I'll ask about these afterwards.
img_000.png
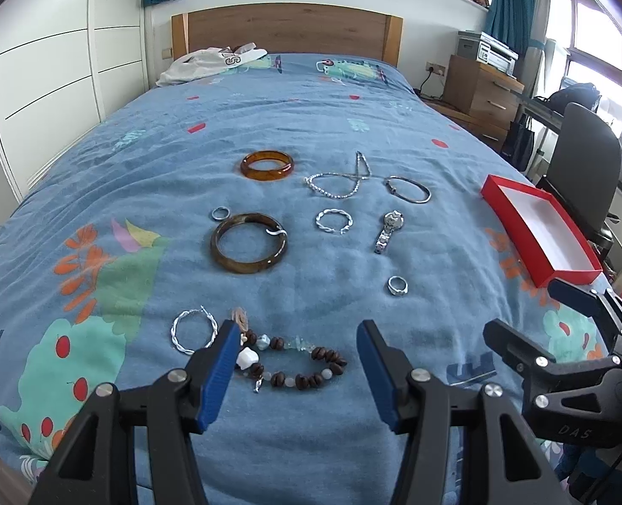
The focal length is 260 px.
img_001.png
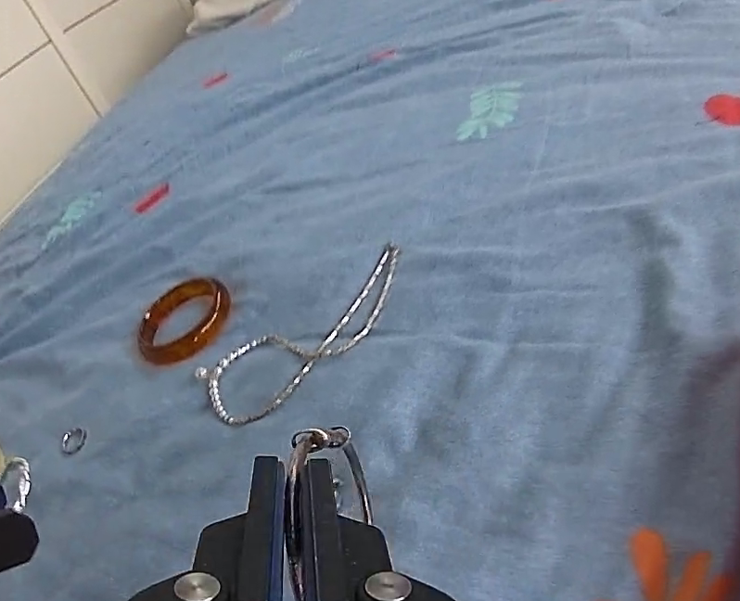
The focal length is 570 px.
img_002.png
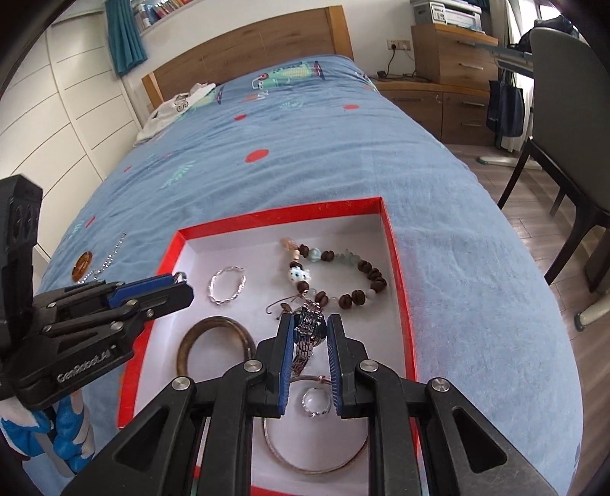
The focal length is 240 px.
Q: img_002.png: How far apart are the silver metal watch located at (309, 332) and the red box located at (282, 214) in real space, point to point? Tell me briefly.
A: roughly 11.3cm
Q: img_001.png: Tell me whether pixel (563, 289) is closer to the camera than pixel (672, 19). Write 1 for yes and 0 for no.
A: 1
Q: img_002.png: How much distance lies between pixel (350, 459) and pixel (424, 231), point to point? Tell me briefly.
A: I get 19.0cm.
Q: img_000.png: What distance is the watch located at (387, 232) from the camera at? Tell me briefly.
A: The camera is 28.1cm from the watch located at (387, 232).
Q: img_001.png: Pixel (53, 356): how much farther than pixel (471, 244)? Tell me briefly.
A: It's 7.7cm deeper.
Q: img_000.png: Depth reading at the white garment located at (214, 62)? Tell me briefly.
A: 104.8cm or so.
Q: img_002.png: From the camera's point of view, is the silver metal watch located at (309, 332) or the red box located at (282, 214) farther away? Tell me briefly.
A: The farther one is the red box.
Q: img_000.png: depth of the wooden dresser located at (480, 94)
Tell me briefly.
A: The camera is 125.8cm from the wooden dresser located at (480, 94).
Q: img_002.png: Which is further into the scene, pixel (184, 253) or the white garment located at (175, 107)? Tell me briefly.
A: The white garment located at (175, 107) is farther.
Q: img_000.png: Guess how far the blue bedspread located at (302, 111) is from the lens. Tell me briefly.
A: That's 56.8cm.
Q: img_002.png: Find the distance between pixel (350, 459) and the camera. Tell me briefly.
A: 10.1cm from the camera.
